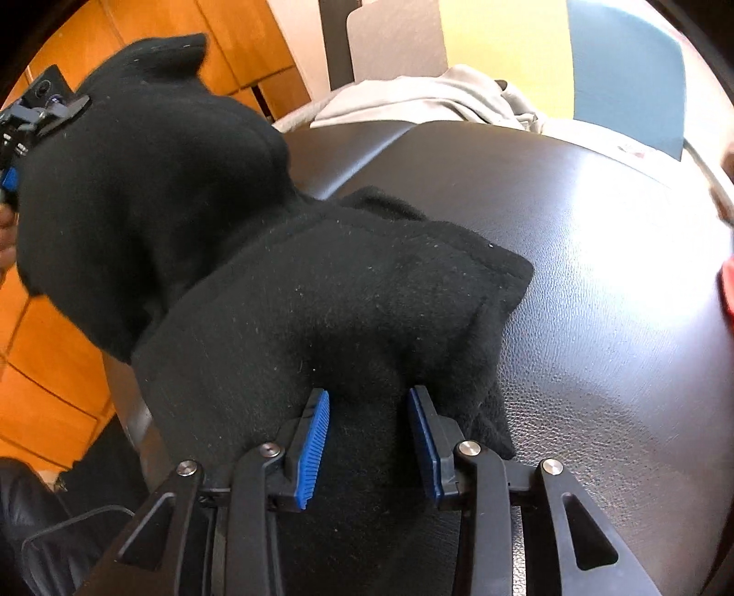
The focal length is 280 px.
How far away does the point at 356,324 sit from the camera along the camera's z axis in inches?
5.60

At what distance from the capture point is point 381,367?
132 millimetres

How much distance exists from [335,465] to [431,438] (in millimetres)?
57

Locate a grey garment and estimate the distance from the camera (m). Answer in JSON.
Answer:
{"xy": [427, 99], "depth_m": 0.517}

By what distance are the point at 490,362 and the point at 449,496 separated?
74 mm

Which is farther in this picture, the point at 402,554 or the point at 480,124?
the point at 480,124

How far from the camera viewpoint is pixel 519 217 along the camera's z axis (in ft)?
0.617

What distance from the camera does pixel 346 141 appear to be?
1.179ft

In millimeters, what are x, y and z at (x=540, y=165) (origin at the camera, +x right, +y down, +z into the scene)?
(180, -162, 221)

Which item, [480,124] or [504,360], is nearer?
[504,360]

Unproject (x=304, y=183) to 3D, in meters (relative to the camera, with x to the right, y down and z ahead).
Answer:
(-0.076, -0.167, 0.310)

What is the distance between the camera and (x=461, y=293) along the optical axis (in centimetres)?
14.2

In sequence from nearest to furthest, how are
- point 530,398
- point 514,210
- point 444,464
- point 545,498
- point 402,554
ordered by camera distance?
point 545,498
point 444,464
point 402,554
point 530,398
point 514,210

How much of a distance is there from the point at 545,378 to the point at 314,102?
1.003 meters

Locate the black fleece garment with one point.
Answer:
[257,275]

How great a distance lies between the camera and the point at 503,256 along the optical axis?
0.157 m

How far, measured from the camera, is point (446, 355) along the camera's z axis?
4.96 inches

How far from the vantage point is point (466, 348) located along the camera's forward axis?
12.5 cm

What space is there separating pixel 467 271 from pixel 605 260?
114 millimetres
